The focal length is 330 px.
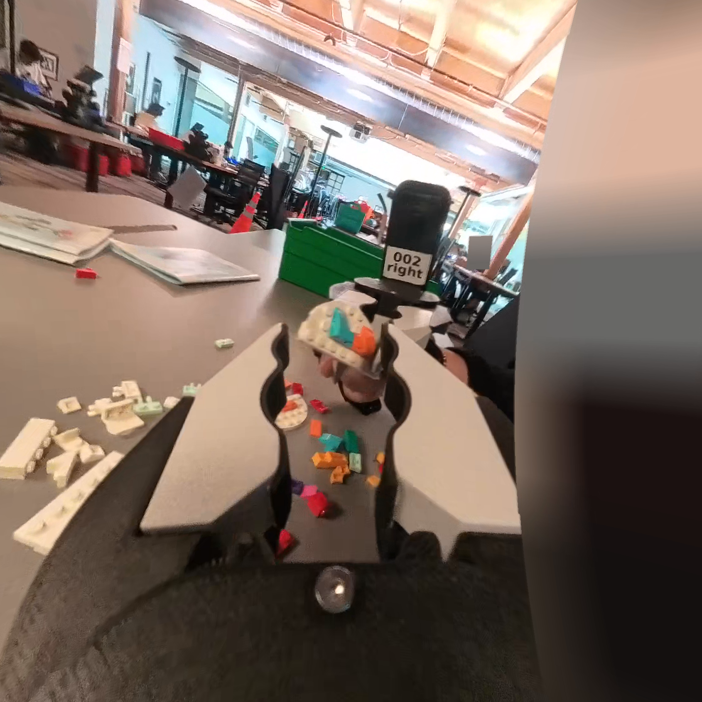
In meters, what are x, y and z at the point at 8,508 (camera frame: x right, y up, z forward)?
(-0.144, -0.066, 0.133)

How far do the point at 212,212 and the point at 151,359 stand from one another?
5.20 metres

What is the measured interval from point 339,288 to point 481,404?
0.603 feet

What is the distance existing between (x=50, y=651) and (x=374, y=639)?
4.5 centimetres

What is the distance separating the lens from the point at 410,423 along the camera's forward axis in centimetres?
8.5

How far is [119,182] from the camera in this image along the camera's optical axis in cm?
490.6

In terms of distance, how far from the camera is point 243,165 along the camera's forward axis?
4763mm

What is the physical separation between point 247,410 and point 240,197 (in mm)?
5341

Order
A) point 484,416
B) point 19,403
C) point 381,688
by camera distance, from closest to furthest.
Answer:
point 381,688 → point 484,416 → point 19,403

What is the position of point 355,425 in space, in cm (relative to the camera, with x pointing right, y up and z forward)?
(0.3, -6.5, 28.9)

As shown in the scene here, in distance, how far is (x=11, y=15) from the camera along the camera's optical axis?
9.671ft

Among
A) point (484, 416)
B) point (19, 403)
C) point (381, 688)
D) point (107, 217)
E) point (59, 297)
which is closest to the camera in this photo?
point (381, 688)

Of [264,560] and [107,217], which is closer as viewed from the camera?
[264,560]

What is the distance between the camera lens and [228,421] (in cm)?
8.3

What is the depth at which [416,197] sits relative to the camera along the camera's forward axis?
264 mm

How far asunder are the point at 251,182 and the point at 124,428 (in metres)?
5.17

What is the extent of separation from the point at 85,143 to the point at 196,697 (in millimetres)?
6506

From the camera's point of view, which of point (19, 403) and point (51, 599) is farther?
point (19, 403)

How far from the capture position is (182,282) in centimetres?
41.5

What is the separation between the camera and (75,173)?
4.29 meters

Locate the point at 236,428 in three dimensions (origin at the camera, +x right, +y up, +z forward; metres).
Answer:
(-0.029, -0.019, 0.081)

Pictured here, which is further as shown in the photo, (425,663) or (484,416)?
(484,416)

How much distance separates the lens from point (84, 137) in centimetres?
242.0
